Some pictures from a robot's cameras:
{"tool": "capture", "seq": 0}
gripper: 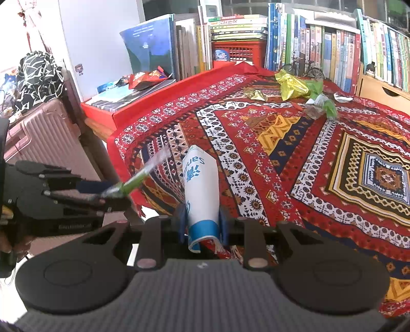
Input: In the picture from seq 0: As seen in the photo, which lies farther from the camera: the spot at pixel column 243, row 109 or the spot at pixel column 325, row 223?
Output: spot at pixel column 243, row 109
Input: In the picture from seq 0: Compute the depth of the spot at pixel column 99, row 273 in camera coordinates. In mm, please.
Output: 46
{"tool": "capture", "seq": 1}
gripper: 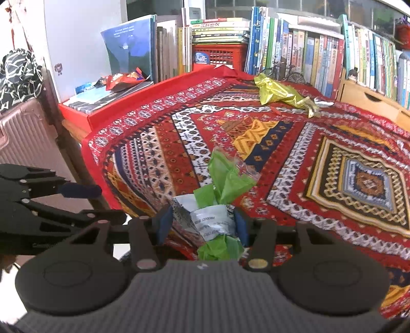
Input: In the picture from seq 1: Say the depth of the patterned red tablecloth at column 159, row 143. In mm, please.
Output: 332
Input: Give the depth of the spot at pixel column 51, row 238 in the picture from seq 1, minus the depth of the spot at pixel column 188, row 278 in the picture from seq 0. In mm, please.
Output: 41
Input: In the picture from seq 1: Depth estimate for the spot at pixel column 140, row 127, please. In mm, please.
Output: 369
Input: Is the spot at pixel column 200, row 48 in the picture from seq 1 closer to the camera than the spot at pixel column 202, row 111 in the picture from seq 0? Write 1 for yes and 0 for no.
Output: 0
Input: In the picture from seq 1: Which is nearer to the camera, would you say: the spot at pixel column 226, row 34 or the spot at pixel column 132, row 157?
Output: spot at pixel column 132, row 157
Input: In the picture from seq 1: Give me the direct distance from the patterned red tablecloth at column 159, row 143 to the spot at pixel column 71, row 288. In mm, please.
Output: 307
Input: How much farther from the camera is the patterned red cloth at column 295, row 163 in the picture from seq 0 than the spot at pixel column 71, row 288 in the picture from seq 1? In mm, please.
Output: 227
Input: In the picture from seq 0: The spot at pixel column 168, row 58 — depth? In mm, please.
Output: 513
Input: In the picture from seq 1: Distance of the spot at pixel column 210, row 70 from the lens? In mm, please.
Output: 611
